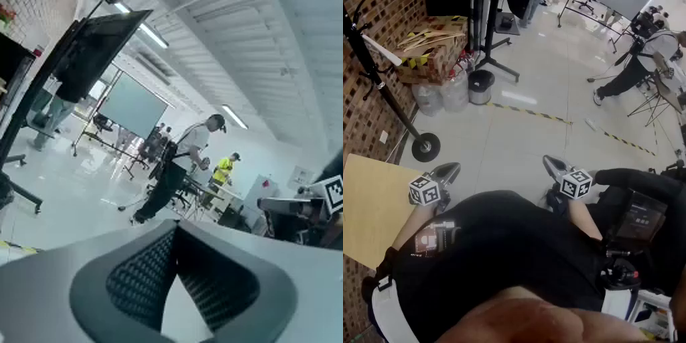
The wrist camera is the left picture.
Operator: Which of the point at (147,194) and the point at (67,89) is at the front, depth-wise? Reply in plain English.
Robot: Going with the point at (67,89).
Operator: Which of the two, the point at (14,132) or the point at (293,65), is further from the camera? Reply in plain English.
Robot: That would be the point at (293,65).
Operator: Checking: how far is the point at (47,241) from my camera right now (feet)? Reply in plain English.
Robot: The camera is 4.0 feet from the point at (47,241).
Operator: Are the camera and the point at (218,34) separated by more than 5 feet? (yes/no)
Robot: yes
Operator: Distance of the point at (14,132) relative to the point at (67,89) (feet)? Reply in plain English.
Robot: Somewhere around 1.9 feet.
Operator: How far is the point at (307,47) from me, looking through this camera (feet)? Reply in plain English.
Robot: It's roughly 5.5 feet from the lens.
